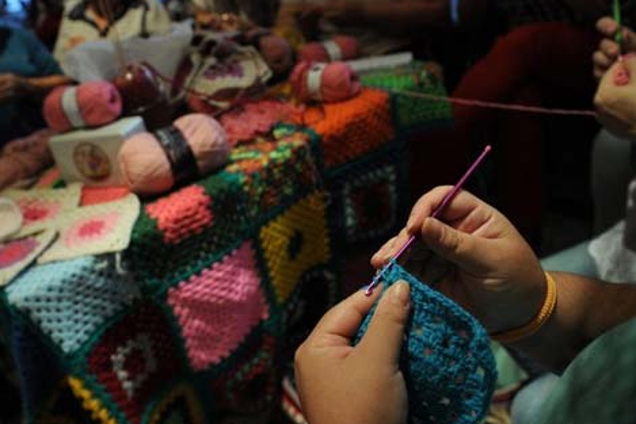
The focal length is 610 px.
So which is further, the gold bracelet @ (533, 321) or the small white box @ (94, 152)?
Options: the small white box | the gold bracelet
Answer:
the small white box
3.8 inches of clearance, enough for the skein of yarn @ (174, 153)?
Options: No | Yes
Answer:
Yes
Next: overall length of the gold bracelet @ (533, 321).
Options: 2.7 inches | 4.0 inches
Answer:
2.7 inches
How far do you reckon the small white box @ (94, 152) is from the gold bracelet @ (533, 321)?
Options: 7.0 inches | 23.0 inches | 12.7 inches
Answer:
23.0 inches
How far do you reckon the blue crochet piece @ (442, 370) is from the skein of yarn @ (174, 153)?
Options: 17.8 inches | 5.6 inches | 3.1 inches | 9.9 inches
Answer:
17.8 inches
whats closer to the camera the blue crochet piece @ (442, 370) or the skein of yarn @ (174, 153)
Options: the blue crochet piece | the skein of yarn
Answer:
the blue crochet piece
